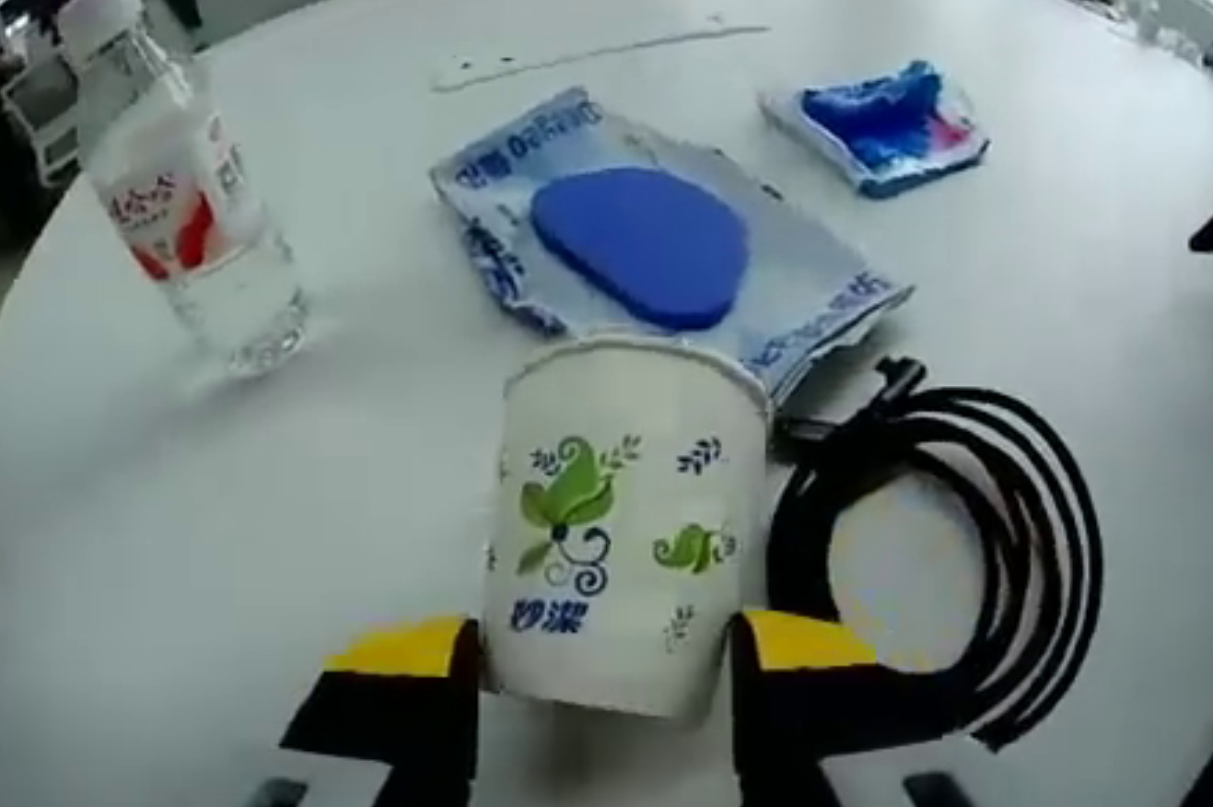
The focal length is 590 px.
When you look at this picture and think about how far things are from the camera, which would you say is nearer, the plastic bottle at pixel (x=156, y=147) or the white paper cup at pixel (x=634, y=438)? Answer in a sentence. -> Between the plastic bottle at pixel (x=156, y=147) and the white paper cup at pixel (x=634, y=438), the one more in the foreground is the white paper cup.
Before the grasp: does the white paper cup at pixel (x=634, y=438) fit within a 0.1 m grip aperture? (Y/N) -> Y.
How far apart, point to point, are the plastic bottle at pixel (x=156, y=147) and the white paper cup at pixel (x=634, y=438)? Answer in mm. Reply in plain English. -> Straight-line distance, the plastic bottle at pixel (x=156, y=147) to the white paper cup at pixel (x=634, y=438): 179 mm.
